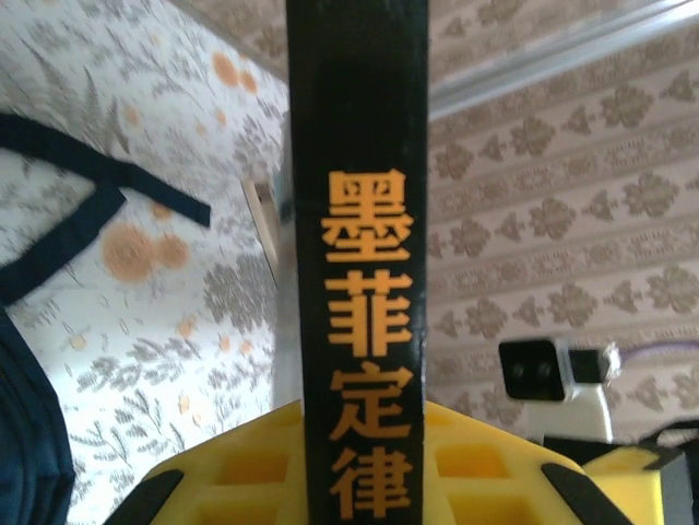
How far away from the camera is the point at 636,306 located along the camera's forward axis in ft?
2.018

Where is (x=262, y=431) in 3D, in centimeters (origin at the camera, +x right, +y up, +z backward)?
(-1.6, -3.0, -7.5)

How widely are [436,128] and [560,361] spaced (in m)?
0.605

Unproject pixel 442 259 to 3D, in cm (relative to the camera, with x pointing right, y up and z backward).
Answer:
(15.8, 0.6, -75.3)

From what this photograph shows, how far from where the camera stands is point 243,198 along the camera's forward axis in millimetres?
470

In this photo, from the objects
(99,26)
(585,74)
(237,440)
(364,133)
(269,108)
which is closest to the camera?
(364,133)

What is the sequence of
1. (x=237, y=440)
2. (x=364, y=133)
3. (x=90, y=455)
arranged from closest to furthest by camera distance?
(x=364, y=133)
(x=237, y=440)
(x=90, y=455)

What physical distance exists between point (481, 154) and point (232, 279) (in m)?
0.504

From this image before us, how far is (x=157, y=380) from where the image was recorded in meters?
0.331

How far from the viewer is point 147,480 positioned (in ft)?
0.199

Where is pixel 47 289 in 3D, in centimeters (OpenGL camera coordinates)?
(-19.9, -1.7, -27.4)

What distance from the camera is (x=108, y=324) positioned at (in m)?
0.306

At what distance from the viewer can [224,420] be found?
38.2cm

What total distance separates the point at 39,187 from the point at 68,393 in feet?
0.452

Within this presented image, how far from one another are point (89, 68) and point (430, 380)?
2.123 feet

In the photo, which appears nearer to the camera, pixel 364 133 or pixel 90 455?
pixel 364 133

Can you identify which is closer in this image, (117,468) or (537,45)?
(117,468)

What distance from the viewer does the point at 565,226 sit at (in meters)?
0.666

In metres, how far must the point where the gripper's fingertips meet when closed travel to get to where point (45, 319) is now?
0.266

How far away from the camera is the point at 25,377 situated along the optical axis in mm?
214

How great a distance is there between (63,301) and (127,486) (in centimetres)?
13.5

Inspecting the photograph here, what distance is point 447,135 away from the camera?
76.7 centimetres

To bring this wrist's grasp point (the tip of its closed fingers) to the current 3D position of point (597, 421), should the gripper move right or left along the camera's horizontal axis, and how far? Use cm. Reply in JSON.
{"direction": "right", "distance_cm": 14.5}

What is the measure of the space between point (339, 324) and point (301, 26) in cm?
3.4

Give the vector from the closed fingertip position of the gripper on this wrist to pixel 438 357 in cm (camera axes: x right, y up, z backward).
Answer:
(14.7, -13.0, -65.0)

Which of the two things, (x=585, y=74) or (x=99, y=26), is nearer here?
(x=99, y=26)

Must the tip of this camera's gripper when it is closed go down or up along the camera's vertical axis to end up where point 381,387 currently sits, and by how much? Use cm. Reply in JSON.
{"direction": "up", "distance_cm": 1.9}
